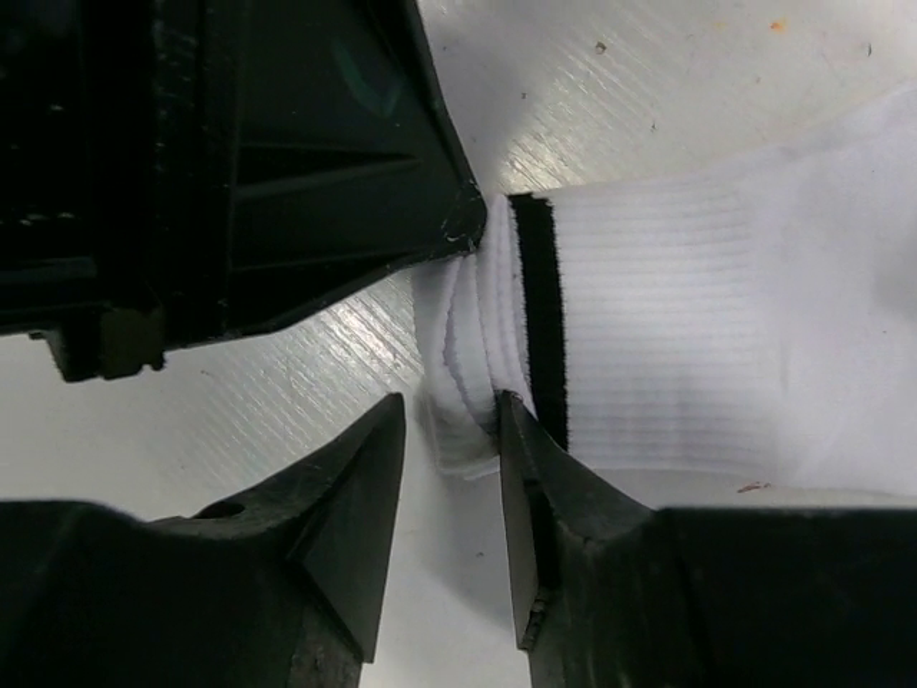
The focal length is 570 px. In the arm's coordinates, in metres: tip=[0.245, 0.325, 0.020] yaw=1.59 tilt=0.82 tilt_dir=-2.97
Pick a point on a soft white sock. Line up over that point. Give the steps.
Soft white sock: pixel (714, 318)
Where the gripper would land: (454, 406)
Offset right in the picture ≈ 0.068 m
Offset up in the picture ≈ 0.025 m
Picture right, in the arm's axes = (cos(yaw), sin(yaw)) = (cos(1.59), sin(1.59)) = (-0.019, 1.000)
Picture up, in the arm's axes = (-sin(yaw), cos(yaw)) = (-1.000, -0.019)
Move = offset right · picture right + offset up · picture up = 0.068 · (-0.019, 1.000) + 0.025 · (-1.000, -0.019) = (-0.026, 0.068) m
Target = tip + move = (0.245, 0.325) + (-0.026, 0.068) = (0.219, 0.393) m
Distance to move = √((-0.026)² + 0.068²) = 0.073 m
Lined up before the move (within 0.02 m)? 0.073 ≥ 0.02, so no
